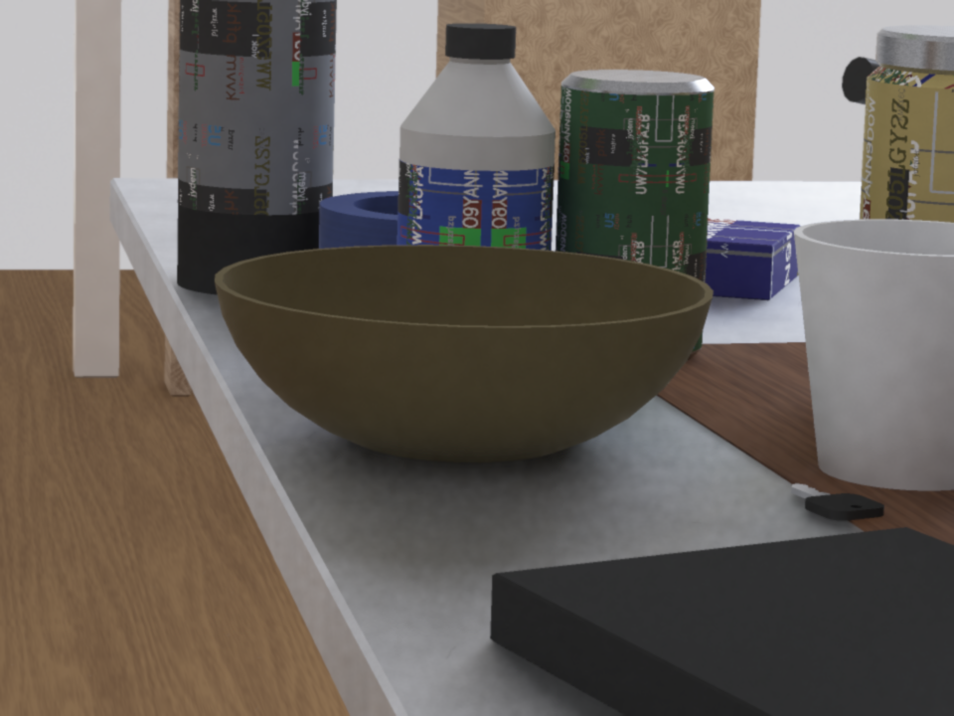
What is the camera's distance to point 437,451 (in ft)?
3.322

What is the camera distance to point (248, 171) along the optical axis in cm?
134.9

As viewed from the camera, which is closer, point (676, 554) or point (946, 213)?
point (676, 554)

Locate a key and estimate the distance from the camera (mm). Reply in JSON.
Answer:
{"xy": [838, 504], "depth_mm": 963}

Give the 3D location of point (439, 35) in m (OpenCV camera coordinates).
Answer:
(-0.051, -0.443, 3.875)

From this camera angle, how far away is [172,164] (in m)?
4.325

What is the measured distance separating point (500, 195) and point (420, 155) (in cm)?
3.8

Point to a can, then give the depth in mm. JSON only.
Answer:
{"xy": [636, 168], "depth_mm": 1193}

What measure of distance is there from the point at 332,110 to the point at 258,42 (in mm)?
58

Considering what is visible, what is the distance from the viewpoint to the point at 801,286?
1.016 meters

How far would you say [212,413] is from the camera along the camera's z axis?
3.904 ft

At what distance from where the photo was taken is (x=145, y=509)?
3.684 m

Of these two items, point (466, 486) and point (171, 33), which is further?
point (171, 33)

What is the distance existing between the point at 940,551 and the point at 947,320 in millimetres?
158

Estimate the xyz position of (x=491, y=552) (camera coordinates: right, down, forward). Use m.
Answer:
(0.005, 0.062, 0.903)

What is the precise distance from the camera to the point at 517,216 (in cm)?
119.0

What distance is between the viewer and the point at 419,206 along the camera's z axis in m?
1.194

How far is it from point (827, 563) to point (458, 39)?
1.418 feet

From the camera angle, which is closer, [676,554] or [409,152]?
[676,554]
